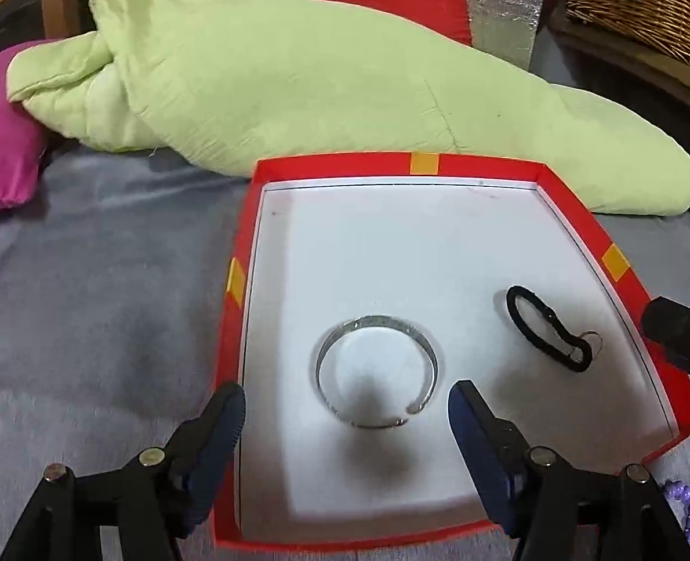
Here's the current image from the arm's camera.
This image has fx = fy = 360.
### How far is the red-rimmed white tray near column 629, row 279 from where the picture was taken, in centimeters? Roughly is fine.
It's about 19cm away.

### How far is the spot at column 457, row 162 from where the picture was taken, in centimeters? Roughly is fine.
It's about 29cm away.

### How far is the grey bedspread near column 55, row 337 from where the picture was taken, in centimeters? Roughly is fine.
It's about 18cm away.

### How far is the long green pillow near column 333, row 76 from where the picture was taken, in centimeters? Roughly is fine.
It's about 25cm away.

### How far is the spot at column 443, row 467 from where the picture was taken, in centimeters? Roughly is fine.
It's about 14cm away.

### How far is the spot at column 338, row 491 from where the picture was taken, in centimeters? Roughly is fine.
It's about 14cm away.

